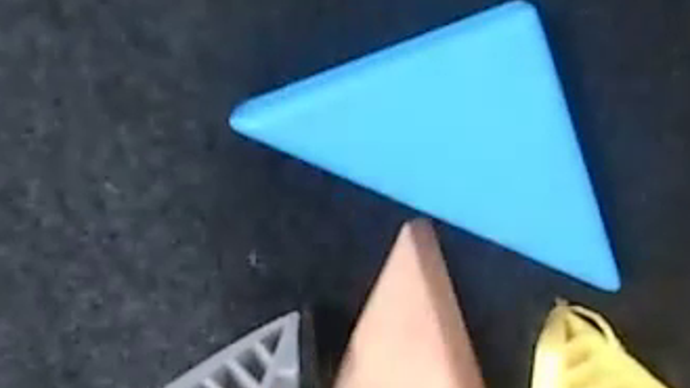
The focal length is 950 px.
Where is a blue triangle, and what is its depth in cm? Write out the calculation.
Position in the image: (449, 120)
Edges: (421, 210), (508, 3)
Size in pixels = sqrt((508 - 421)^2 + (210 - 3)^2) = 225 px
True size: about 2.2 cm
Depth = focal length * true size / size in pixels = 950 * 2.2 / 225 = 9.3 cm
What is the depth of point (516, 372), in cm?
11.6
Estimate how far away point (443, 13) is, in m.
0.097
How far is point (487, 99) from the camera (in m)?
0.093
